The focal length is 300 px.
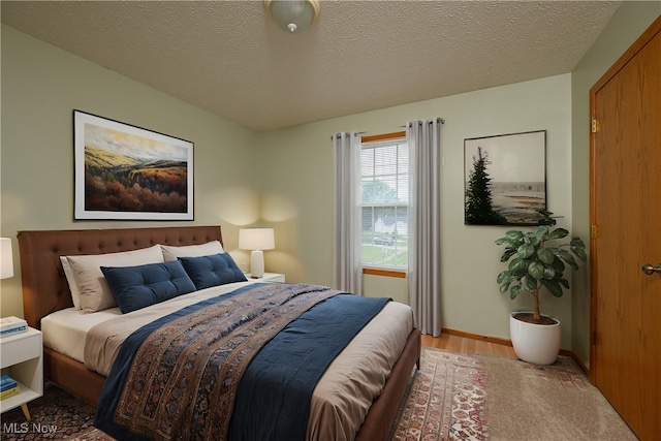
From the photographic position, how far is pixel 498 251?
3.13m

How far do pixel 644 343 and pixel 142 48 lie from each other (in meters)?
3.98

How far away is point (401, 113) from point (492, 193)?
4.60 feet

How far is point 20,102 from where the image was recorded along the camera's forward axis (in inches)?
87.2

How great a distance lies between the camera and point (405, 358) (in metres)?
2.04

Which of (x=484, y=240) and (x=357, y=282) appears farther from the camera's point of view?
(x=357, y=282)

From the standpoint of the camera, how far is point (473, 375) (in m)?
2.47

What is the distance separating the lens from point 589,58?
246cm

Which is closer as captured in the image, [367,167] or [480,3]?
[480,3]

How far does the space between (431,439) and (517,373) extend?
1.23 m

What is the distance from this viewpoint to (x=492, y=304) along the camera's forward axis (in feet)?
10.3

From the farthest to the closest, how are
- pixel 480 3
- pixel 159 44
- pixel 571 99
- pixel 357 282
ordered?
pixel 357 282 → pixel 571 99 → pixel 159 44 → pixel 480 3

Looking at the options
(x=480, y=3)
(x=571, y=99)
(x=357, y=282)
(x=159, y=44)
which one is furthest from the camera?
(x=357, y=282)

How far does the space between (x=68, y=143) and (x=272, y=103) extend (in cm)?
196

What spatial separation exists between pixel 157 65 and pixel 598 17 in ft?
11.4

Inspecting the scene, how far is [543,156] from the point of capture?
293 cm

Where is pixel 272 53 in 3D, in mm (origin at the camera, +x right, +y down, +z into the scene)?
(-484, -1388, 2480)

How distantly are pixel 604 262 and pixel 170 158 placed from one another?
4.05m

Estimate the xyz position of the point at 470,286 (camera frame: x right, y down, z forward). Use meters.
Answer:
(1.52, 0.72, 3.26)

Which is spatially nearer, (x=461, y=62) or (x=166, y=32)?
(x=166, y=32)

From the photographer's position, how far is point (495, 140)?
3.13 m

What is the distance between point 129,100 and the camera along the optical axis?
2.92 metres

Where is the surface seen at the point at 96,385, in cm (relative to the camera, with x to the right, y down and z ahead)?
(-144, 101, 183)
